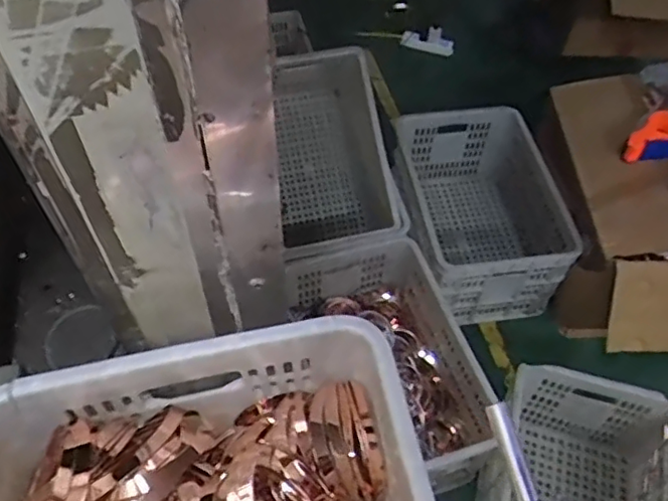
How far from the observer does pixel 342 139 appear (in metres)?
1.699

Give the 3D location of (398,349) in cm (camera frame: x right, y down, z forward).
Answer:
(15.6, 23.8, 147.3)

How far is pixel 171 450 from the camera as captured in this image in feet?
1.702

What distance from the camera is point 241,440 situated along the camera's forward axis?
0.588 m

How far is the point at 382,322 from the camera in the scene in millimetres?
1513

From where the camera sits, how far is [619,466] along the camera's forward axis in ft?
4.680

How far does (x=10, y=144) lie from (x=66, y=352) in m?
0.503

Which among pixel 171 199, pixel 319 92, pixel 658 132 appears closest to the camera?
pixel 171 199

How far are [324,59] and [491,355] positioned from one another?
86.9 cm

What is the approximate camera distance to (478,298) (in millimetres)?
1533

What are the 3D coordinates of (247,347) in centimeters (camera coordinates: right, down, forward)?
(-7.5, 8.5, 53.6)

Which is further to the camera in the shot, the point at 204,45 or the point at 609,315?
the point at 609,315

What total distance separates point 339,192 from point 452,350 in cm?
57.3

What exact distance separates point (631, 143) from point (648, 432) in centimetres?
64.2

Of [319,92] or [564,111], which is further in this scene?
[319,92]

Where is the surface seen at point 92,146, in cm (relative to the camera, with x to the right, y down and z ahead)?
(-16.8, -7.2, 42.7)

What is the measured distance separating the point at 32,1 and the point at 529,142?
1.475 m

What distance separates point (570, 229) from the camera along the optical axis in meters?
1.442

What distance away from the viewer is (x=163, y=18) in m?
0.360

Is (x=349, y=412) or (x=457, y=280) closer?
(x=349, y=412)

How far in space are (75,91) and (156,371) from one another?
0.815ft

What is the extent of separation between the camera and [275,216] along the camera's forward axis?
52.4 cm

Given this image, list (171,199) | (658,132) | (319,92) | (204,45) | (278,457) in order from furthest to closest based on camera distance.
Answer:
(319,92)
(658,132)
(278,457)
(171,199)
(204,45)
